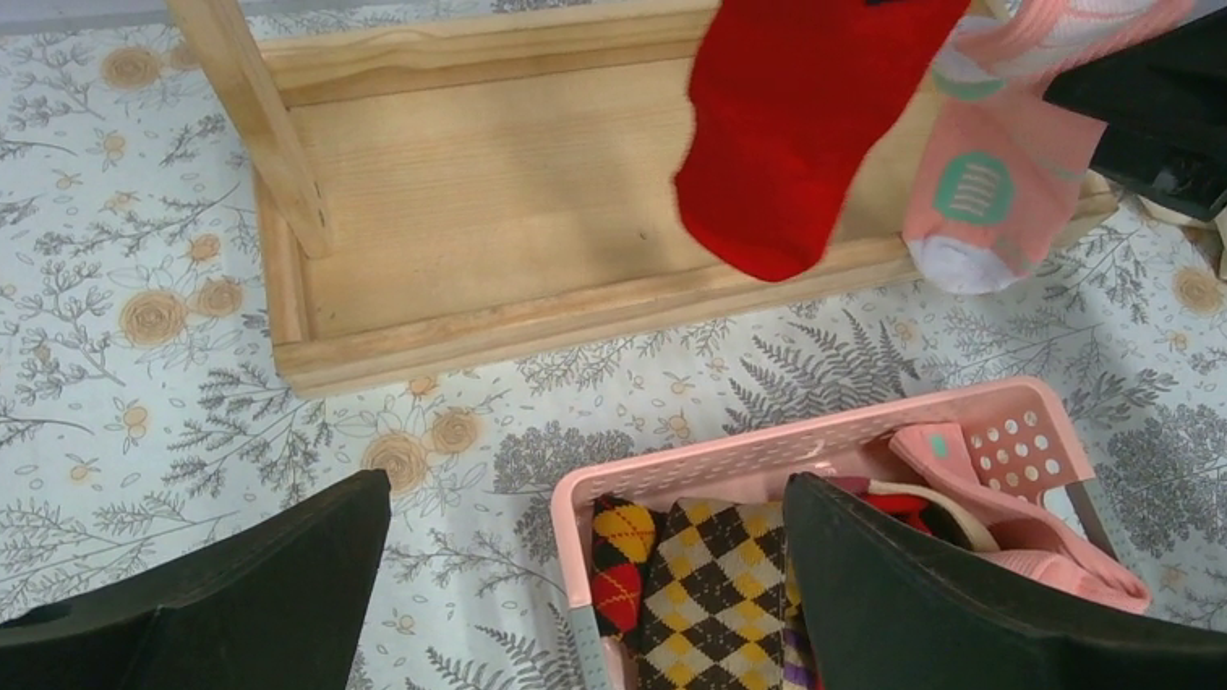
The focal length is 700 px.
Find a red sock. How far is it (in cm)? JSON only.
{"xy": [811, 65], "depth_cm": 23.6}
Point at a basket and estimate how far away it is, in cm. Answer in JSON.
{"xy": [1026, 452], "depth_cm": 41.0}
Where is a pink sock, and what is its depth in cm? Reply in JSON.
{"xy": [1012, 146], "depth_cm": 37.7}
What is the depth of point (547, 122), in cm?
51.2
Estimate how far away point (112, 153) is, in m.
0.47
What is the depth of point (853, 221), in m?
0.51
